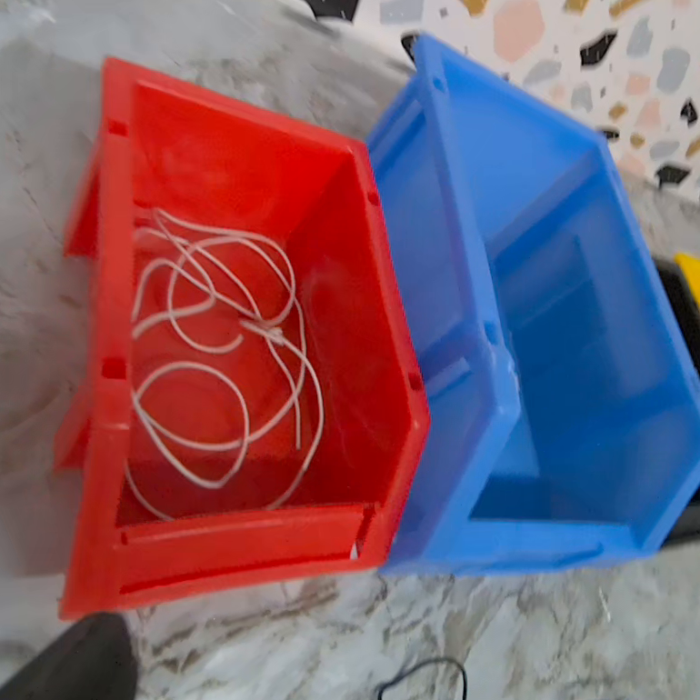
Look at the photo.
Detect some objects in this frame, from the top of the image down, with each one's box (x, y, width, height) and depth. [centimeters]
- red plastic bin: [55, 59, 374, 560]; 19.3 cm
- white cable: [132, 208, 193, 302]; 29.0 cm

